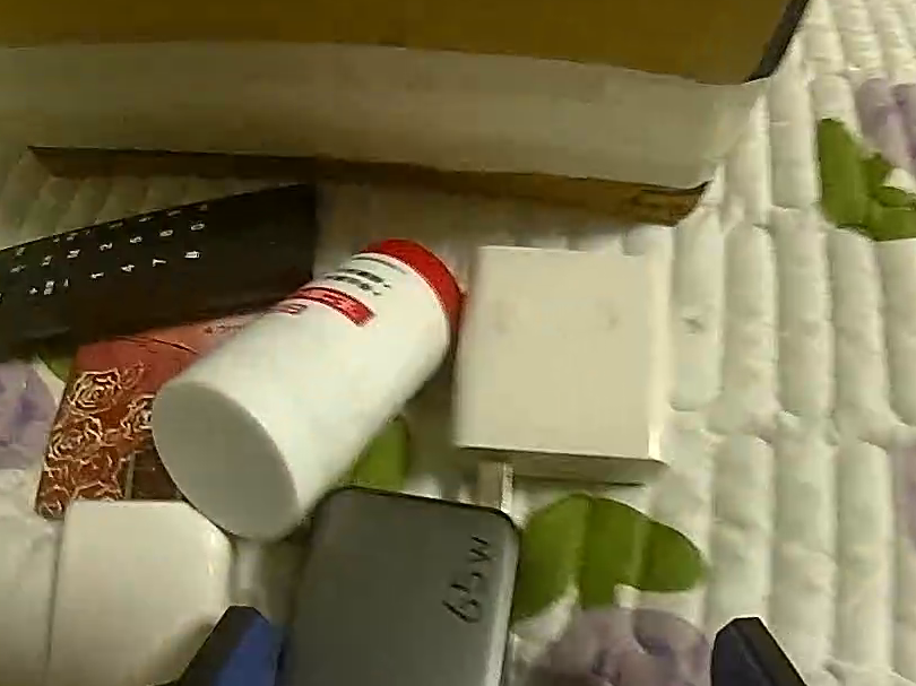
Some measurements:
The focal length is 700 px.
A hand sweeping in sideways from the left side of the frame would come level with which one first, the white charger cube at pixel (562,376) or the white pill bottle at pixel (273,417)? the white pill bottle
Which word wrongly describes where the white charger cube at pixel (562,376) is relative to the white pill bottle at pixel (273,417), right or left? left
